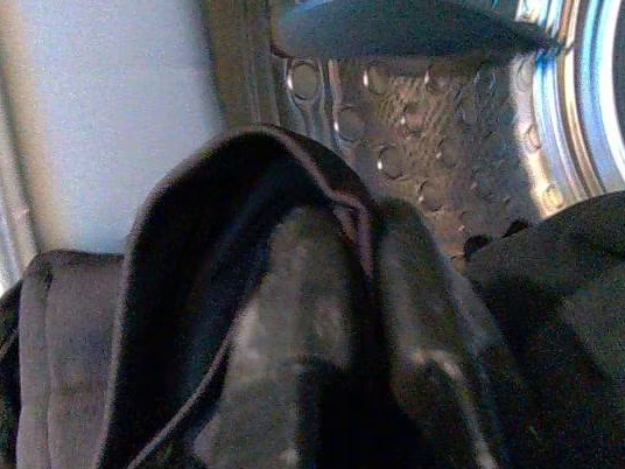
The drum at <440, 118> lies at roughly 39.7 centimetres from the camera.
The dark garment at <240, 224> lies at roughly 9.6 centimetres from the camera.
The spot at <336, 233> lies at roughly 7.0 centimetres from the camera.
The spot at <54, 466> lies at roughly 9.5 centimetres from the camera.
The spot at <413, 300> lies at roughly 6.2 centimetres from the camera.
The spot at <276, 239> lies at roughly 7.2 centimetres from the camera.
